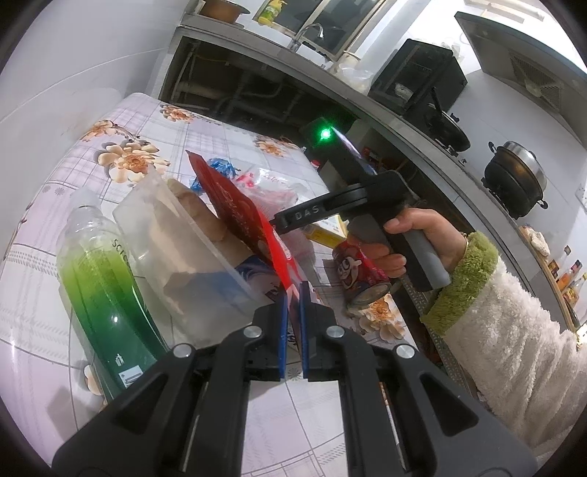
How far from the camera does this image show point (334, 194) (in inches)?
7.72

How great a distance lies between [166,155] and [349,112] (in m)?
1.24

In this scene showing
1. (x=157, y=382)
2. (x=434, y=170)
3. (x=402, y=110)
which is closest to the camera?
(x=157, y=382)

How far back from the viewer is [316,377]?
66 millimetres

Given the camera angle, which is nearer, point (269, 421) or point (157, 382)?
point (157, 382)

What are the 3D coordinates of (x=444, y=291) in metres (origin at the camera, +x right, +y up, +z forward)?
(0.166, -0.065, 0.205)

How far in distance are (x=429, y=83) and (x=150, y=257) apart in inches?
56.60

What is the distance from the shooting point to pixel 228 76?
3.645ft

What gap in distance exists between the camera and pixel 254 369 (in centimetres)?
6.4

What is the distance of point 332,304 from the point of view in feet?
0.98

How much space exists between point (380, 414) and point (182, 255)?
14.9 centimetres

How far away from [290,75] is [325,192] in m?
0.75

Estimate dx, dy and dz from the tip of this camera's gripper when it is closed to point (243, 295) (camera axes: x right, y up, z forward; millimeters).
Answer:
(-33, -4, 6)

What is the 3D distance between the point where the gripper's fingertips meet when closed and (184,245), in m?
0.08

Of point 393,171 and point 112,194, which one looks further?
point 112,194

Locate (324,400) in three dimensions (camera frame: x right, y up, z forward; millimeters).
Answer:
(30, -174, 187)

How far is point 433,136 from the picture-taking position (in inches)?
34.45

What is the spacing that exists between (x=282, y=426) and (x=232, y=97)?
4.780 feet

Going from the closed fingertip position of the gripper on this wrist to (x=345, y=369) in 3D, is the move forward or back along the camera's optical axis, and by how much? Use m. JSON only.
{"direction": "back", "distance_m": 0.071}

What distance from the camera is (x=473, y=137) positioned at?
929mm

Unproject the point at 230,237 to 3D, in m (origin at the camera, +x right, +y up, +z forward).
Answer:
(-0.064, -0.004, 0.218)

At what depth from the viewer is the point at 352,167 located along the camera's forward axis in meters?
0.20

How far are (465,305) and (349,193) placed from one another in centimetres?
18.0

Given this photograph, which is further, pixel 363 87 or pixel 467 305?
pixel 363 87

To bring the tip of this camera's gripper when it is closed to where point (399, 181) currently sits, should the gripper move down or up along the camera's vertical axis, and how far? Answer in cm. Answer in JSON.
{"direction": "up", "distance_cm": 8.1}

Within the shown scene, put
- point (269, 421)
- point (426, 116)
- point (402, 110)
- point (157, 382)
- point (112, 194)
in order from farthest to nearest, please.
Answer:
1. point (402, 110)
2. point (426, 116)
3. point (112, 194)
4. point (269, 421)
5. point (157, 382)

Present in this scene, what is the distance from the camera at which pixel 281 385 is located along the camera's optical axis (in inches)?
7.16
